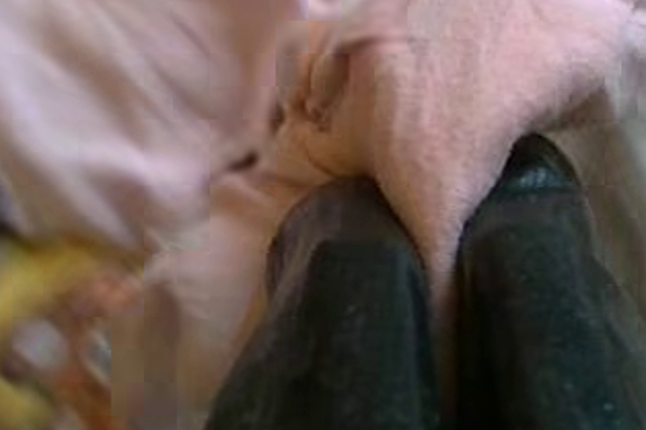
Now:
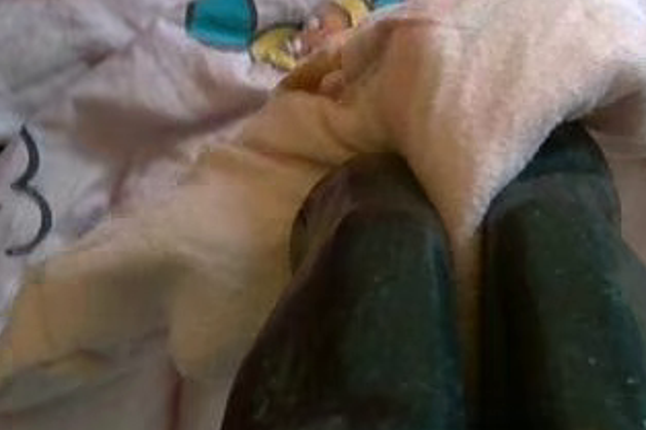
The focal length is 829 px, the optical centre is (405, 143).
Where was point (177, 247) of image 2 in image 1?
moved
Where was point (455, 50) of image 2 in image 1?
moved
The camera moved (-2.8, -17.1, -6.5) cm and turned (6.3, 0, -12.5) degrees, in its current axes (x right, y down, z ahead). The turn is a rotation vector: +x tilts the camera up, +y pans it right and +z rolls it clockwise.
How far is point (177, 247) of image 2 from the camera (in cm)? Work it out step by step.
In image 1: it moved, so can't triangulate
Depth ≈ 10.2 cm
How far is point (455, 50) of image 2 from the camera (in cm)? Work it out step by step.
In image 1: it moved, so can't triangulate
Depth ≈ 8.6 cm
